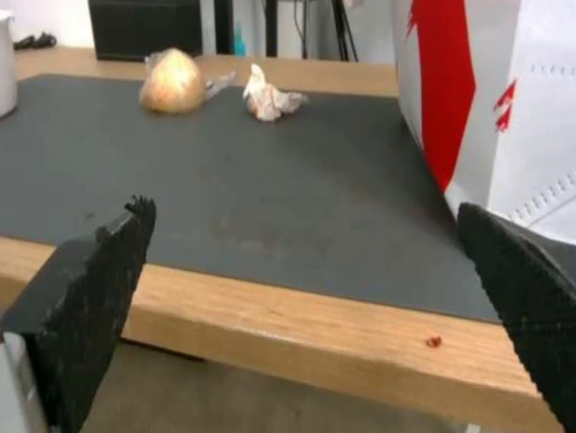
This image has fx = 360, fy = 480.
Of the point at (456, 286) and the point at (412, 192), is the latter farther from the camera? Answer yes or no. Answer: Yes
Could you figure out which of the point at (83, 255) and the point at (567, 180) is farther away? Answer: point at (567, 180)
What depth does the camera see the point at (335, 410) at? I need it in millimetres. No need to be exact. Answer: 1085
Find the depth of the point at (62, 140). I need it in millimetres. No need to be exact. Answer: 419
